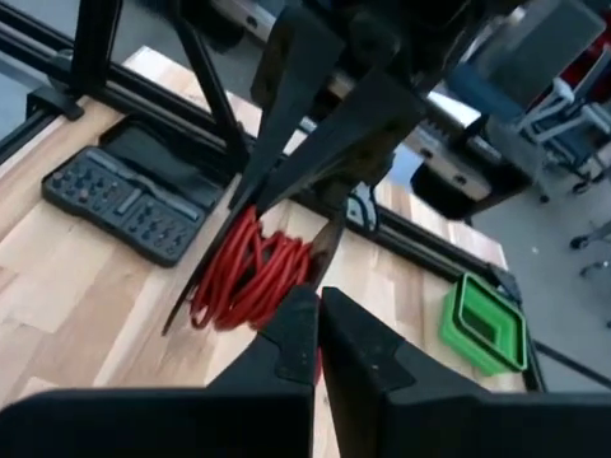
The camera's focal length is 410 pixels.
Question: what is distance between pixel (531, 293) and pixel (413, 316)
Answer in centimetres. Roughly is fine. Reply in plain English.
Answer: The segment joining pixel (531, 293) and pixel (413, 316) has a length of 218 centimetres.

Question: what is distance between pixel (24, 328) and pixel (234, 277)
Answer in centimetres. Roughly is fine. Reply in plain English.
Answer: The segment joining pixel (24, 328) and pixel (234, 277) has a length of 29 centimetres.

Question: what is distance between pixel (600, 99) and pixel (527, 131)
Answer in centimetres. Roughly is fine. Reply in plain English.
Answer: The segment joining pixel (600, 99) and pixel (527, 131) has a length of 84 centimetres.

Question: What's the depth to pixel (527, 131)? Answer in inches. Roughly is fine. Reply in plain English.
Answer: Looking through the camera, pixel (527, 131) is about 125 inches away.

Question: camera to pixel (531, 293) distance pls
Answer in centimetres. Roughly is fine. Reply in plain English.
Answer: The depth of pixel (531, 293) is 242 centimetres.

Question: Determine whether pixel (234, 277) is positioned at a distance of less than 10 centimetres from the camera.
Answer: nope

